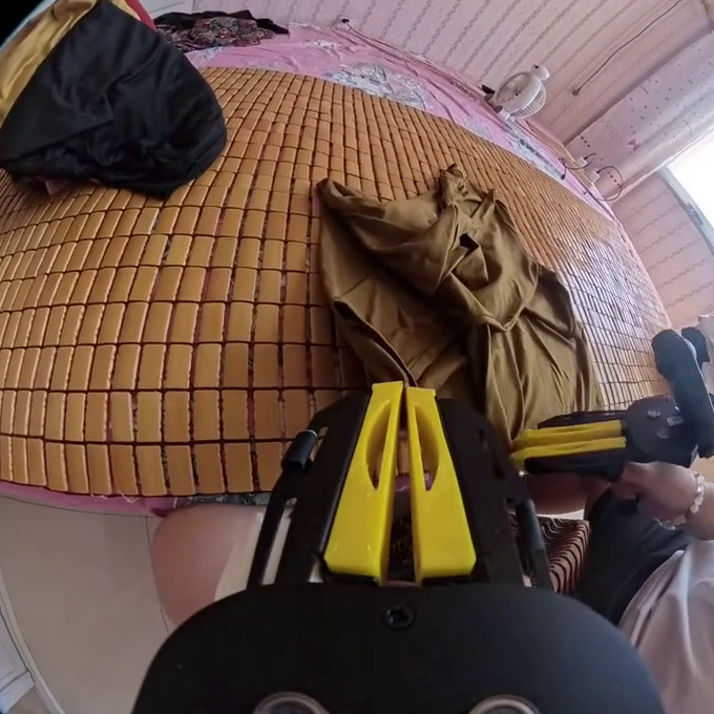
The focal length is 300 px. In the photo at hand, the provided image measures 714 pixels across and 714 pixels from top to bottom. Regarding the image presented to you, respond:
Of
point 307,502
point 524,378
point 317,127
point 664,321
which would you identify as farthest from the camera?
point 664,321

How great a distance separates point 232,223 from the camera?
293 mm

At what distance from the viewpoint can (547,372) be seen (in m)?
0.35

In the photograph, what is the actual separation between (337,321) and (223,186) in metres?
0.23

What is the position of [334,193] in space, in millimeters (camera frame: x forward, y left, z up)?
(334, 33, 197)

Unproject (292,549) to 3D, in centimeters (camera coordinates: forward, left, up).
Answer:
(6.1, 1.7, -4.5)

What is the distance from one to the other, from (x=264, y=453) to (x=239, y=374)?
0.07m

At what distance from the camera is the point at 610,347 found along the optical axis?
1.488 ft

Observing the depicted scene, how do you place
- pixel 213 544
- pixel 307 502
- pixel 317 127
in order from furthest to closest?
pixel 317 127, pixel 213 544, pixel 307 502

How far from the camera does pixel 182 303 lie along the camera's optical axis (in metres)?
0.24

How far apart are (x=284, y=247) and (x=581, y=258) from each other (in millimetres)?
698

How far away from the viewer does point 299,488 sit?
0.08 metres

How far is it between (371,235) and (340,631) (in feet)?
1.10

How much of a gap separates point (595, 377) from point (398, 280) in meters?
0.37

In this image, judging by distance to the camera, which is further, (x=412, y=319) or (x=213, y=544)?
(x=412, y=319)

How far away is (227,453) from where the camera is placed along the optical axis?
21.2 cm

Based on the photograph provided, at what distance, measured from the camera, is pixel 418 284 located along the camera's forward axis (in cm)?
30.7

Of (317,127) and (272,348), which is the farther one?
(317,127)

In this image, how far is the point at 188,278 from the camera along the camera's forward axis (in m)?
0.26

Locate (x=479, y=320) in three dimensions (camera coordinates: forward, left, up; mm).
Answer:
(287, -125, 39)

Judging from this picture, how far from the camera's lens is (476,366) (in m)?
0.29

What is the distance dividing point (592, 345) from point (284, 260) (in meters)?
0.52
